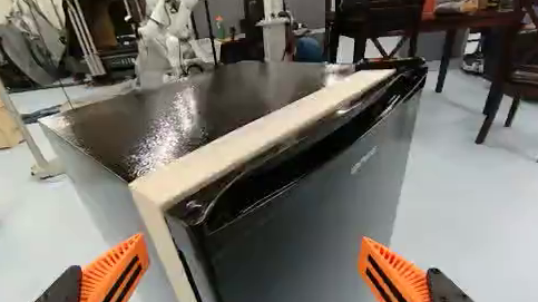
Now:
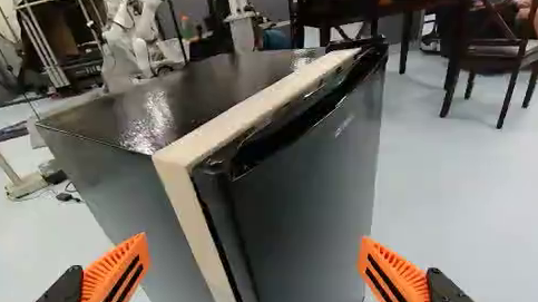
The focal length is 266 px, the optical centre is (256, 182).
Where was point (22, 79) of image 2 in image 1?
[63, 65]
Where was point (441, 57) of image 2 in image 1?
[483, 79]
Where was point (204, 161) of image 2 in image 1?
[183, 201]
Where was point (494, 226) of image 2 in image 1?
[524, 272]
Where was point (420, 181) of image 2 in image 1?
[446, 211]
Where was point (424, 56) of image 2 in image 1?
[465, 76]
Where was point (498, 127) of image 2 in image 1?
out of view
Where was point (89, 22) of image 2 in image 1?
[128, 16]
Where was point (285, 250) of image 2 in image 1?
[277, 300]
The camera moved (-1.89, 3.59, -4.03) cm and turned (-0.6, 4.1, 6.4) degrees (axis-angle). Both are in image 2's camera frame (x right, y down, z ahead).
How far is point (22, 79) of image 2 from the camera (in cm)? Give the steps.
Match in image 1: (63, 65)
Lens distortion: small
With the camera's turn undone = (63, 65) rotated by (0.6, -4.1, -6.4) degrees = (18, 79)
Disparity in x = 18 − 22 = -4 px, too small to triangulate
Estimated depth ≈ 596.3 cm
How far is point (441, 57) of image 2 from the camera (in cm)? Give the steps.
Match in image 1: (483, 79)
Lens distortion: small
With the camera's turn undone = (483, 79) rotated by (0.6, -4.1, -6.4) degrees = (441, 59)
Disparity in y = 59 − 57 = 2 px, too small to triangulate
Estimated depth ≈ 316.1 cm
